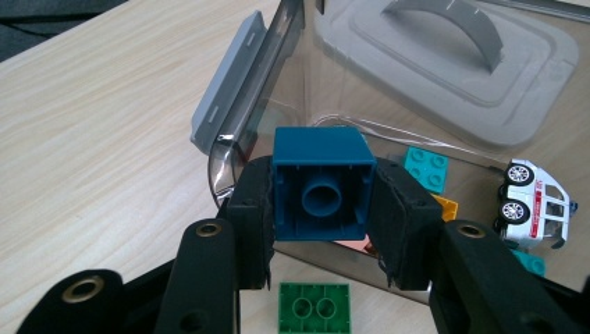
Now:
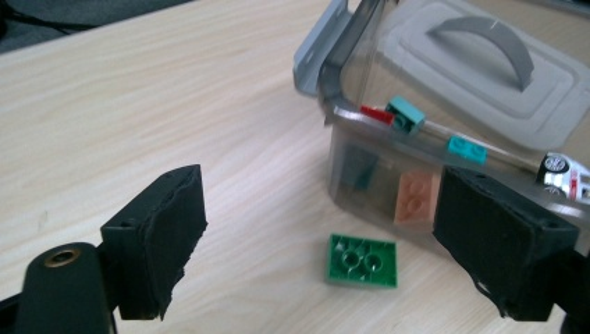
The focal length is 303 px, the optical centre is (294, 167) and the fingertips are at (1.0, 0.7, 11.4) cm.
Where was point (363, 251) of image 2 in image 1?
[315, 296]
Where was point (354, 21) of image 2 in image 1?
[266, 48]
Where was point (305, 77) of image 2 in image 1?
[208, 143]
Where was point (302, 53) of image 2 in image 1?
[204, 109]
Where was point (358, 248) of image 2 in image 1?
[309, 294]
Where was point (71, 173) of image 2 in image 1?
[6, 240]
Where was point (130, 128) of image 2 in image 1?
[63, 178]
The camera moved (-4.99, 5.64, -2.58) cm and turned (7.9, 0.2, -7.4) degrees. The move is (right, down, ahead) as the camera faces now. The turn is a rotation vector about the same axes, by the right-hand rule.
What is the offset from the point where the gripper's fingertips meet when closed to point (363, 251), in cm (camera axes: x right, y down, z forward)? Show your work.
Match in image 1: (315, 296)
Lens distortion: small
Corrected for the turn = (315, 296) rotated by (-7.9, -0.2, 7.4) degrees = (295, 350)
Disparity in y = 350 - 251 = 99 px
Pixels from centre = 350 - 167 = 183 px
Depth = (focal length · move down - pixels from centre · move ahead) / disparity = (303 · 5.64 - 183 · (-2.58)) / 99 = (1708.92 - (-472.14)) / 99 = 2181.06 / 99 = 22.0 cm
Right of the camera = (x - centre x) · depth / focal length = (363 - 294) · 22.0 / 303 = 5.0 cm
Down from the camera = (y - centre y) · depth / focal length = (251 - 167) · 22.0 / 303 = 6.1 cm
Offset = (right, down, depth) - fingertips = (5.0, 6.1, 22.0) - (1.0, 0.7, 11.4) = (4.0, 5.4, 10.6) cm
Between the fingers? no
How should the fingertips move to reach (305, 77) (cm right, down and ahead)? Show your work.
Match in image 1: (208, 143)
Lens distortion: small
Corrected for the turn = (208, 143) rotated by (-7.9, -0.2, 7.4) degrees = (208, 174)
Disparity in x = 208 - 305 = -97 px
Pixels from centre = 208 - 294 = -86 px
Depth = (focal length · move right - pixels from centre · move ahead) / disparity = (303 · (-4.99) - (-86) · (-2.58)) / (-97) = (-1511.97 - 221.88) / (-97) = -1733.85 / (-97) = 17.9 cm
Right of the camera = (x - centre x) · depth / focal length = (305 - 294) · 17.9 / 303 = 0.6 cm
Down from the camera = (y - centre y) · depth / focal length = (77 - 167) · 17.9 / 303 = -5.3 cm
Offset = (right, down, depth) - fingertips = (0.6, -5.3, 17.9) - (1.0, 0.7, 11.4) = (-0.4, -6.0, 6.5) cm
Between the fingers? no
